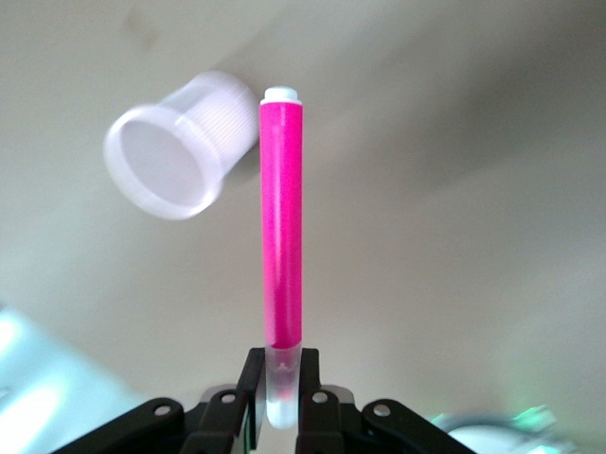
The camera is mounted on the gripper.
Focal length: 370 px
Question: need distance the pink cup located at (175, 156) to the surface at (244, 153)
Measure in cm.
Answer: roughly 6.2 cm

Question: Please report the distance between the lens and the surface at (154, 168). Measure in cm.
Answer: roughly 31.0 cm

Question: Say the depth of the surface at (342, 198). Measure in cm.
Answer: roughly 36.5 cm

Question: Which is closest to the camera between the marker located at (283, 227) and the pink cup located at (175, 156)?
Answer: the marker

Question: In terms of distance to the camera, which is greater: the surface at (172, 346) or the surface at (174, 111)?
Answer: the surface at (172, 346)

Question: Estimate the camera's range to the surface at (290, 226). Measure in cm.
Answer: roughly 13.6 cm

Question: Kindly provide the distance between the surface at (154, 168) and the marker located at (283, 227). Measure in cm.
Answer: roughly 21.8 cm

